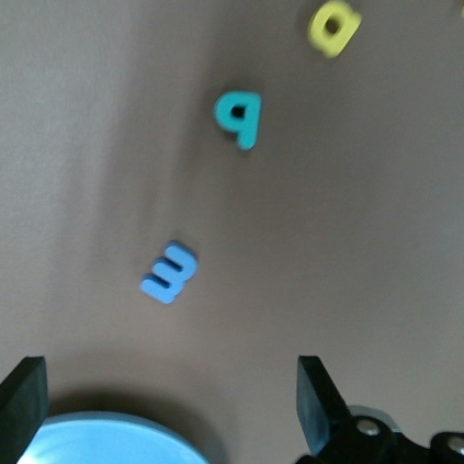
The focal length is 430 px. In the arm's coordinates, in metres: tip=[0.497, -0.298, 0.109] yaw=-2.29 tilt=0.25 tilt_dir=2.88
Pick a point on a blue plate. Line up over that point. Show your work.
Blue plate: pixel (78, 437)
Where the gripper would land: (163, 253)
Gap right in the image ≈ -0.065 m
Gap up in the image ≈ -0.129 m
Image right, in the arm's axes = (cos(yaw), sin(yaw)) = (cos(-2.29), sin(-2.29)) = (-0.659, -0.752)
Image up, in the arm's axes = (-sin(yaw), cos(yaw)) = (0.752, -0.659)
Move = gap right × image right + gap up × image up = -0.065 × (-0.659, -0.752) + (-0.129) × (0.752, -0.659) = (-0.054, 0.134) m
New position = tip + move = (0.497, -0.298) + (-0.054, 0.134) = (0.443, -0.164) m
Length of the move = √((-0.054)² + 0.134²) = 0.144 m
Lined up already (within 0.02 m)? 0.144 ≥ 0.02, so no
